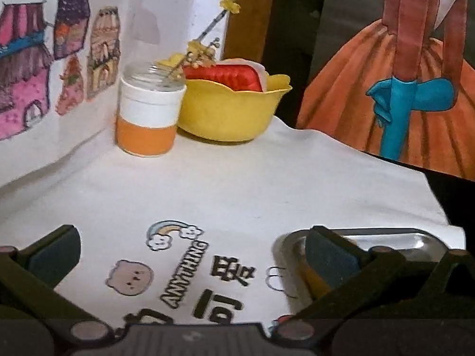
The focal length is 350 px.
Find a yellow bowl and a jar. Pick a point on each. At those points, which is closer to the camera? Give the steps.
Yellow bowl: at (214, 112), depth ≈ 48.6 cm
Jar: at (151, 99), depth ≈ 42.0 cm
Compare the depths: 42.0 < 48.6
Closer to the camera: jar
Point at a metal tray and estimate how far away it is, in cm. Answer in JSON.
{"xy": [417, 245], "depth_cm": 32.6}
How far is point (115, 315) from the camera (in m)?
0.219
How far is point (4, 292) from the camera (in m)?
0.072
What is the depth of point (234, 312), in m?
0.240
